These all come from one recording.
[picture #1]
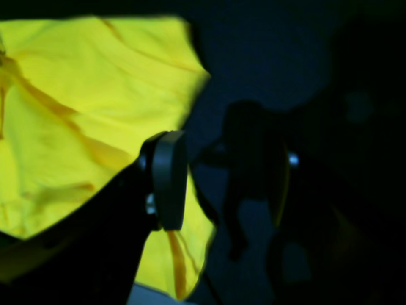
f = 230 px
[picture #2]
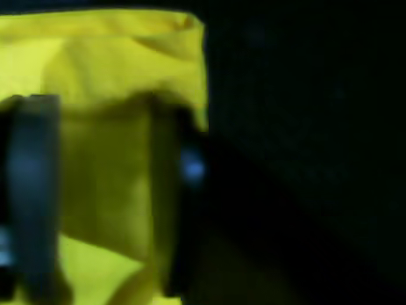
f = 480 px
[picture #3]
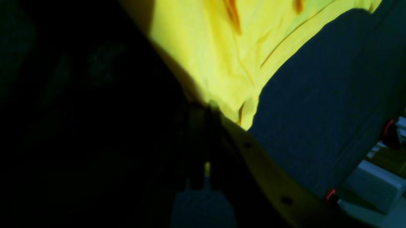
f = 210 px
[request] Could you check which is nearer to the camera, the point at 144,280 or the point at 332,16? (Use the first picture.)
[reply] the point at 332,16
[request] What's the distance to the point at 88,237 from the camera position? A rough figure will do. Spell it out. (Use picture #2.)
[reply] eleven centimetres
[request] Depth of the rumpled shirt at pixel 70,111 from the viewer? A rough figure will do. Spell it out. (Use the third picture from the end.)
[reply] twenty-one centimetres
